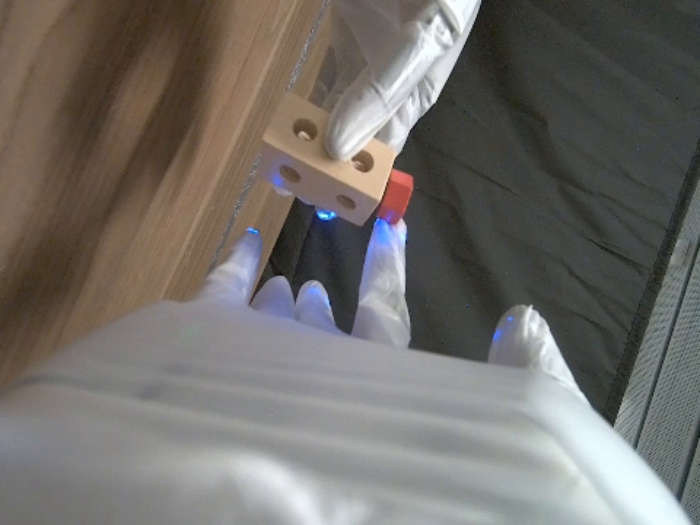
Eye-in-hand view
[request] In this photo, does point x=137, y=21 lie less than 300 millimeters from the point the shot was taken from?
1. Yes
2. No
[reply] 1. Yes
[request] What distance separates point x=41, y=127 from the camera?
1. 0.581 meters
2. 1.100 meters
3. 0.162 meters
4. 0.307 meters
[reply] 3. 0.162 meters
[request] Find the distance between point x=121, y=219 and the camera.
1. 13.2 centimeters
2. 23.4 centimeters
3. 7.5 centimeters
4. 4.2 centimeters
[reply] 2. 23.4 centimeters
